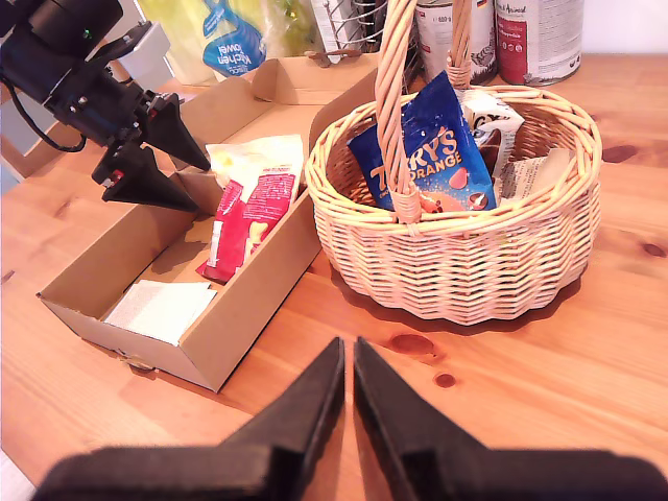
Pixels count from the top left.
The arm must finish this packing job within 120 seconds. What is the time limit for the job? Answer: 120 seconds
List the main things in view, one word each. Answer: Basket, box, packets, tins, grippers, table
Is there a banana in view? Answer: No, there is no banana in view.
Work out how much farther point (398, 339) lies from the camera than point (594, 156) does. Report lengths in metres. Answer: Point (398, 339) is farther by 0.078 metres.
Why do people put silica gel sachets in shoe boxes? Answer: They absorb moisture and help keep the shoes dry.
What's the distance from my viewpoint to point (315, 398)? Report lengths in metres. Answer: 0.094 metres from the camera.
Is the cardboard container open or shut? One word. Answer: Open
